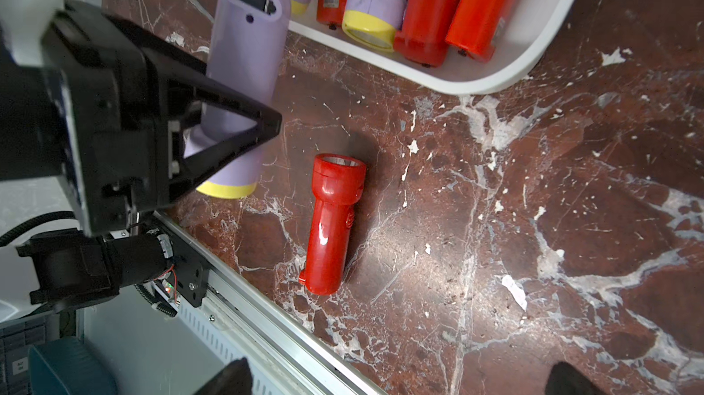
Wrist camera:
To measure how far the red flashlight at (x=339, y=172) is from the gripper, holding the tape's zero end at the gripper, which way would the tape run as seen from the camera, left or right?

Left.

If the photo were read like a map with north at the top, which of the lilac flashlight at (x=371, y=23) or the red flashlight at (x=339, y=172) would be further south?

The red flashlight.

